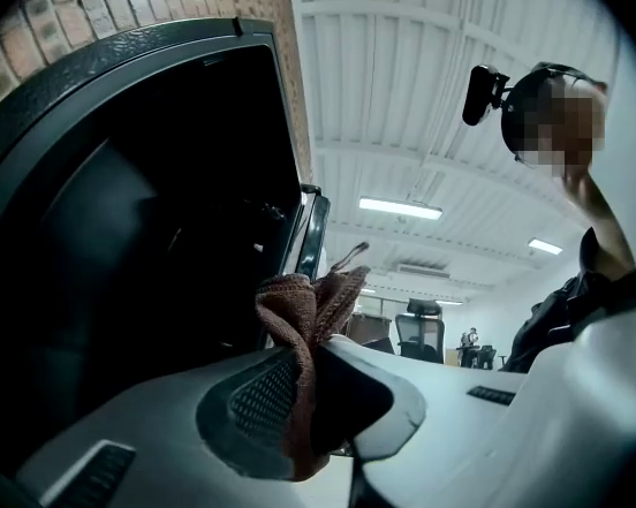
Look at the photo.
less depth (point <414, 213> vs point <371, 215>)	Point <414, 213>.
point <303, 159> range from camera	1.54 m.
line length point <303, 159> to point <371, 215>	1.87 m.
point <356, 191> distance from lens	2.61 m.
